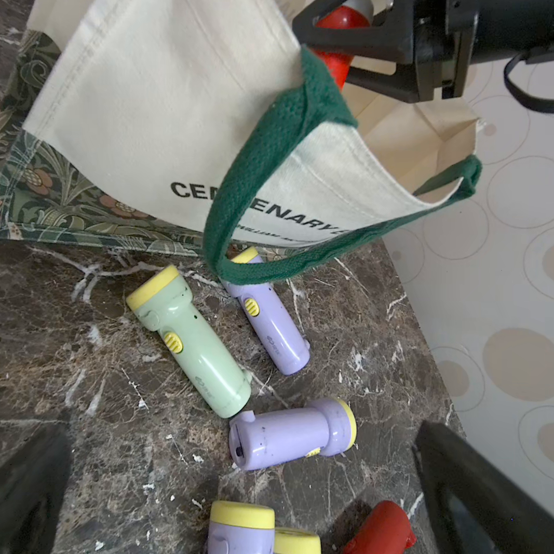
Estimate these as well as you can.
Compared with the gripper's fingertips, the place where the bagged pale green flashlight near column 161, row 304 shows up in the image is higher.
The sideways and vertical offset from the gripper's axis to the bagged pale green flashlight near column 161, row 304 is 5.9 cm to the left and 6.3 cm down.
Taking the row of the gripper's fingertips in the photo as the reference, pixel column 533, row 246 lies above it.
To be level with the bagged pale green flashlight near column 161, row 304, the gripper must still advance 14.9 cm.
